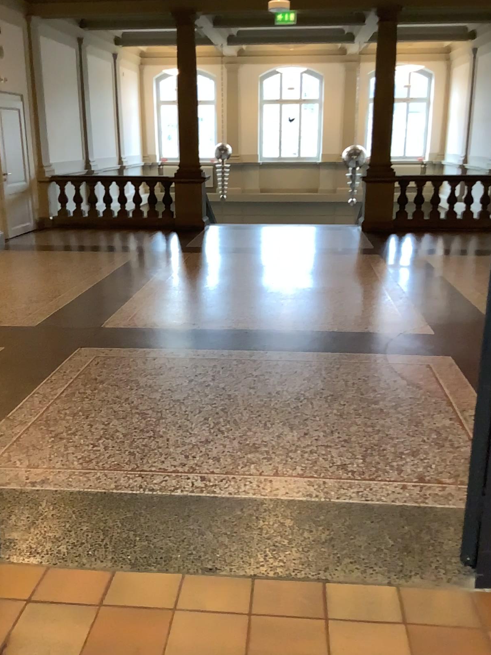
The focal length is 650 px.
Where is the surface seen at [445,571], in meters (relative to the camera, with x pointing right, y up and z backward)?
(0.72, -0.88, -2.37)

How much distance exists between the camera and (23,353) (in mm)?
4657

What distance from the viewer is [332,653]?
1.99 metres

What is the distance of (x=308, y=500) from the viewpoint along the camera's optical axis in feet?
9.27

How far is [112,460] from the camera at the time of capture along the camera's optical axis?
316cm

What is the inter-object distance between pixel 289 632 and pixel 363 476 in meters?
1.07

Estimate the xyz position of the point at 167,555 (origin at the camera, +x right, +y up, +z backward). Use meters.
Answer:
(-0.29, -0.85, -2.45)

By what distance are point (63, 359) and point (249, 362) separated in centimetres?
130

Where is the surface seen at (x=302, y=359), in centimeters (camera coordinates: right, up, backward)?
(40, -23, -456)

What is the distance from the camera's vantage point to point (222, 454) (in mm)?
3238

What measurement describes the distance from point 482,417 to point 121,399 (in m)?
2.29

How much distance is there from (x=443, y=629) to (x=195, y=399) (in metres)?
2.11

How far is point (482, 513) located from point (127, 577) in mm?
1260

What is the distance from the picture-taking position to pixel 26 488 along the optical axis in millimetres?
2903

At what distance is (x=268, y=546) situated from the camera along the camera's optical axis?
250 centimetres

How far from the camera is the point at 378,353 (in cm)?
465

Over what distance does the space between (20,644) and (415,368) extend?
120 inches

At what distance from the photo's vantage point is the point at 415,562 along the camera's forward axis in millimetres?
2413
